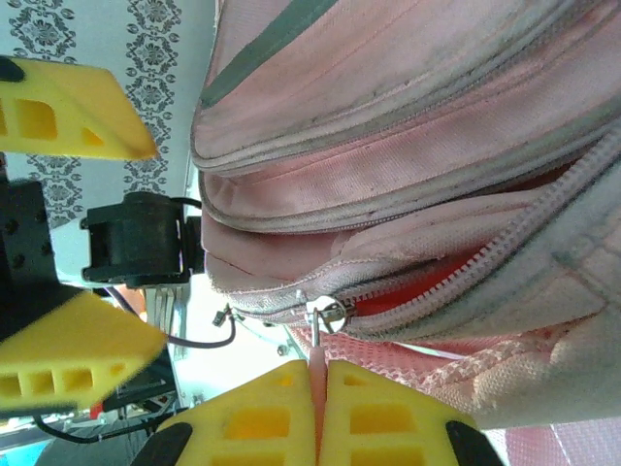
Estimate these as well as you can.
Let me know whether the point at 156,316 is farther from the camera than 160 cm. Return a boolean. False
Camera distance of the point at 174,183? Somewhere near 68.0 cm.
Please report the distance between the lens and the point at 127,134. That's 12.0 cm.
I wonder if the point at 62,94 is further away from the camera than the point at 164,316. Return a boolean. False
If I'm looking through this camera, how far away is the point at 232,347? It's about 49.7 cm away.
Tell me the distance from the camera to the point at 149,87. The point at 149,87 sits about 57.7 cm away.
